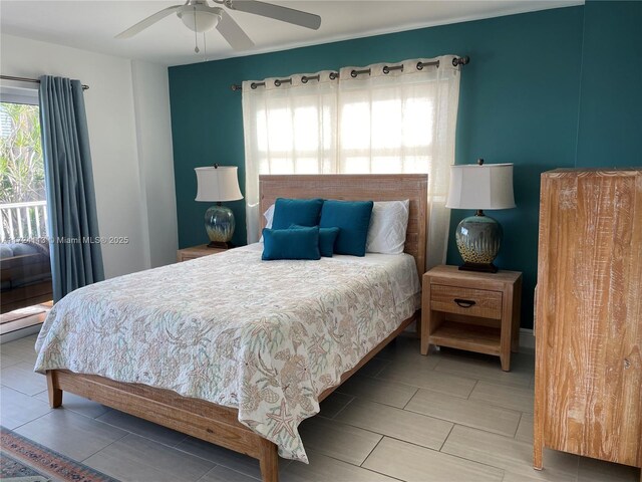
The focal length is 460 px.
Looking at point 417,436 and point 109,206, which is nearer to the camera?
point 417,436

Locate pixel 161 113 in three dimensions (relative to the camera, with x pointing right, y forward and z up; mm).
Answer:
(-1715, 4977, 1360)

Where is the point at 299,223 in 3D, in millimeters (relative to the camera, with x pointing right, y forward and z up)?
(-174, 3742, 141)

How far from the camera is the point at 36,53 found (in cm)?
388

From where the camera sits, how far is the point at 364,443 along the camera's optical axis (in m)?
2.35

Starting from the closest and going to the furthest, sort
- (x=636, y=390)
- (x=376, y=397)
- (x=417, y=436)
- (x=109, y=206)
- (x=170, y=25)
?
(x=636, y=390) < (x=417, y=436) < (x=376, y=397) < (x=170, y=25) < (x=109, y=206)

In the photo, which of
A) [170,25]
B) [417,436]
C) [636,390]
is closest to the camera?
[636,390]

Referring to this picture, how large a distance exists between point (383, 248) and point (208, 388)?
1958 mm

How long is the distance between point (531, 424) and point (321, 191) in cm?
239

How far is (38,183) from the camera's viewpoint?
13.5ft

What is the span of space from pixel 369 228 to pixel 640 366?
2.09 m

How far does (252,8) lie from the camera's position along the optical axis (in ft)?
7.80

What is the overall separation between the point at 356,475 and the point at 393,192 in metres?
2.26

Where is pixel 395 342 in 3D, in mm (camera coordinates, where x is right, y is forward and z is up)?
(601, 3734, -819)

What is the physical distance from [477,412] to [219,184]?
2934 millimetres

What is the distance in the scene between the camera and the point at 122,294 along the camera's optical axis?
8.14 ft

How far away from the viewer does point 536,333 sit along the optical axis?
6.73ft

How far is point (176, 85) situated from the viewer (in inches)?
197

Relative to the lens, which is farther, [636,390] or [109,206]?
[109,206]

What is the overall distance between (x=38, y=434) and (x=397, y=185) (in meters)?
2.89

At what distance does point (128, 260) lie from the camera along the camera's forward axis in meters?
4.80

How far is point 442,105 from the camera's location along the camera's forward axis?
3.59 meters

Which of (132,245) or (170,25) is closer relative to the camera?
(170,25)
